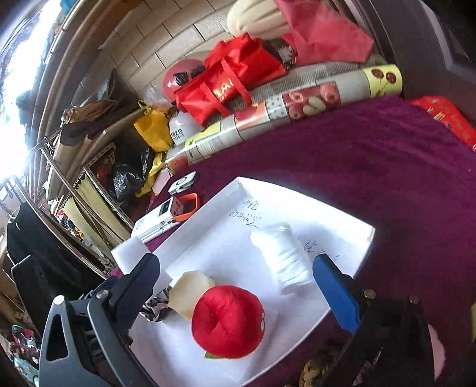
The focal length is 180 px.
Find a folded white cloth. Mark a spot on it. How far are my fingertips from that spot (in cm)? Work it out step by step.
Where the fingertips would meet: at (237, 251), depth: about 12.9 cm
Folded white cloth: at (282, 256), depth: about 16.7 cm
Forward = object depth - fingertip depth = 16.7 - 12.9 = 3.8 cm
Right of the fingertips: about 4.4 cm
Down from the fingertips: about 1.7 cm
Straight-line distance = sqrt(forward^2 + right^2 + down^2) = sqrt(3.8^2 + 4.4^2 + 1.7^2) = 6.1 cm
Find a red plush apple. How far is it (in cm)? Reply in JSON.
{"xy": [227, 320], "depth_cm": 11.4}
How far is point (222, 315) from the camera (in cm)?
11.9
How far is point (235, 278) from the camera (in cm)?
21.8
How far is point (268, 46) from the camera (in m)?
0.517
